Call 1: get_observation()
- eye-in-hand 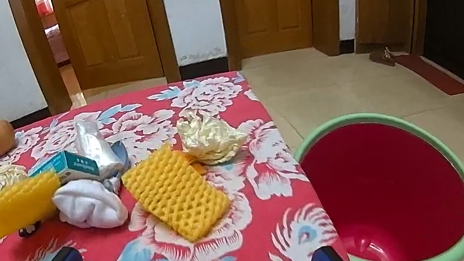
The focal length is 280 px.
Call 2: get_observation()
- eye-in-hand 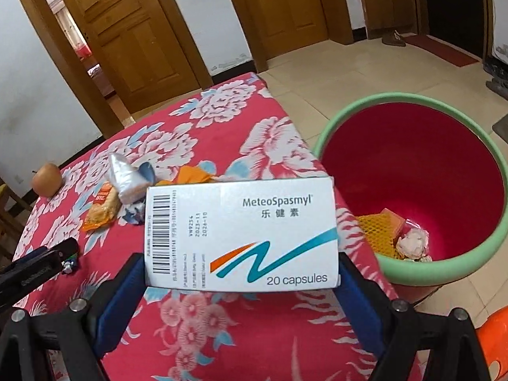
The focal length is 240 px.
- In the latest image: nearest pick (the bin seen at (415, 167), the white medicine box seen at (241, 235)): the white medicine box
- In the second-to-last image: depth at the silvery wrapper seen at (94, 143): 11.2 inches
